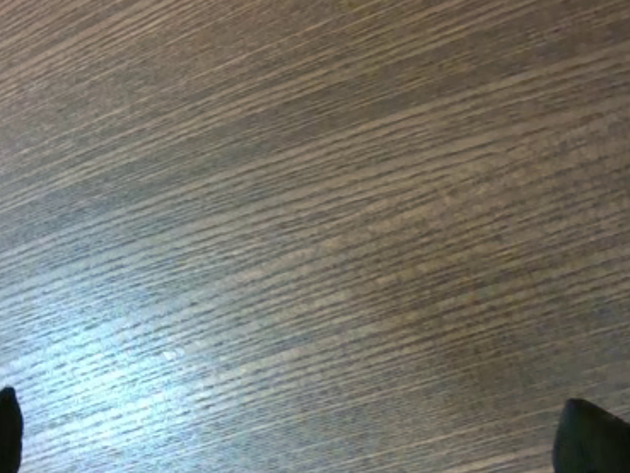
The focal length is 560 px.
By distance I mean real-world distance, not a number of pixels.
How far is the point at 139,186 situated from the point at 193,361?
5.9cm

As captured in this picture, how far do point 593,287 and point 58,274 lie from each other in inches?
6.49

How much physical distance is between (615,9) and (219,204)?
0.124 metres

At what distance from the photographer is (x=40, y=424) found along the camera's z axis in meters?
0.185

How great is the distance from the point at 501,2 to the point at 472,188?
0.175ft

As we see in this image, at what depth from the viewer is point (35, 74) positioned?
0.190 metres

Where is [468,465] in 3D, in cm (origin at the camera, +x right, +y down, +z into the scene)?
(4.2, 6.3, 15.5)

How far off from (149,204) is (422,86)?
0.305 feet

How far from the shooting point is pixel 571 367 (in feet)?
0.492

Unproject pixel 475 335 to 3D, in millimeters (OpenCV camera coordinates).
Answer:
(44, 27, 156)

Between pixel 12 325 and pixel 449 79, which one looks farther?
pixel 12 325

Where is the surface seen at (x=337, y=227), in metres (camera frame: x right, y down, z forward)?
(0.006, -0.003, 0.165)

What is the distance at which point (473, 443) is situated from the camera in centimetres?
15.5

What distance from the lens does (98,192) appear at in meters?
0.183

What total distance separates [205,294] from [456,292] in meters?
0.076

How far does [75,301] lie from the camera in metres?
0.184

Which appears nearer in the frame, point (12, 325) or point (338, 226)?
point (338, 226)

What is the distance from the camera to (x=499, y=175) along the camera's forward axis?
0.156m

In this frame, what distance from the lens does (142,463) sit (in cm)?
17.6

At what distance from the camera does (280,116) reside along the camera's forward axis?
17.0cm
